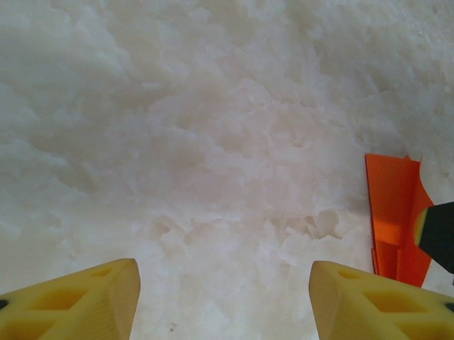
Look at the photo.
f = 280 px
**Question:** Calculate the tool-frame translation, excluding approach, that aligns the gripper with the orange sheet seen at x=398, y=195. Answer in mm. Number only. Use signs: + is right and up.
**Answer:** [188, -81]

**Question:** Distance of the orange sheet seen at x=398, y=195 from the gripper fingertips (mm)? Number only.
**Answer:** 279

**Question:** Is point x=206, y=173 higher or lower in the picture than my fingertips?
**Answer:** higher

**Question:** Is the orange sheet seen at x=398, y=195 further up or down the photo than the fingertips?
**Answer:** up

